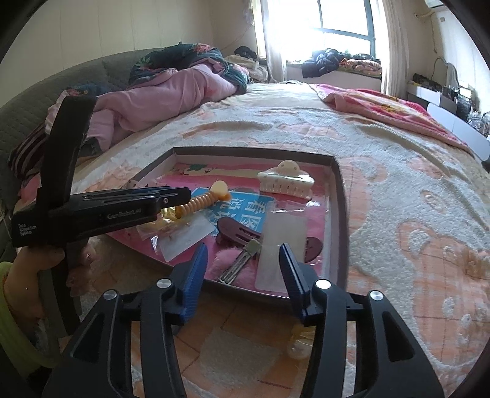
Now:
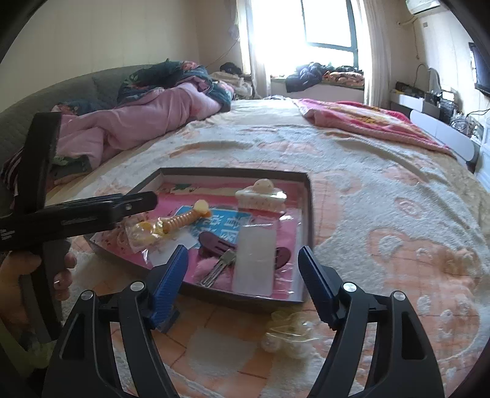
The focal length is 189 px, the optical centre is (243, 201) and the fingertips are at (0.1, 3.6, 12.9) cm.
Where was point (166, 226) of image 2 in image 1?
[179, 210]
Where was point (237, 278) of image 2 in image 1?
[261, 272]
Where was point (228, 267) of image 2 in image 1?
[251, 259]
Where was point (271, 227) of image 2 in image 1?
[301, 213]
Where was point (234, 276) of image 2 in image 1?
[258, 271]
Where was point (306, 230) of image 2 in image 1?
[336, 219]
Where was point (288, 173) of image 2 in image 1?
[314, 155]
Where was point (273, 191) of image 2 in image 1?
[299, 174]
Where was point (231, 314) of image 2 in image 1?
[253, 314]
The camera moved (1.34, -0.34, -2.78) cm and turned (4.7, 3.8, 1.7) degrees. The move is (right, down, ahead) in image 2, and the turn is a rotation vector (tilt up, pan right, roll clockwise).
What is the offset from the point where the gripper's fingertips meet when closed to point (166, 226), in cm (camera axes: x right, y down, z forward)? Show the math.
In image 1: (179, 210)
Lens distortion: small
With the camera's turn undone = (179, 210) rotated by (-4.7, -3.8, -1.7) degrees = (165, 228)
Disparity in y = 228 − 226 = 2 px, too small to triangulate
Depth ≈ 23.0 cm
Right of the camera ≈ -10.0 cm
Down from the camera ≈ 3.3 cm
From the fingertips = (right, down, depth) − fingertips = (-10.0, 3.3, 23.0) − (0.1, 3.6, 12.9) = (-10.1, -0.3, 10.1) cm
Between the fingers? no
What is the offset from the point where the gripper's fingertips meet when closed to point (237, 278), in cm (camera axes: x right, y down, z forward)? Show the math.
In image 1: (261, 272)
Lens distortion: too large to triangulate
Depth ≈ 16.9 cm
Right of the camera ≈ -0.5 cm
Down from the camera ≈ 7.3 cm
From the fingertips = (right, down, depth) − fingertips = (-0.5, 7.3, 16.9) − (0.1, 3.6, 12.9) = (-0.6, 3.7, 4.0) cm
Between the fingers? no
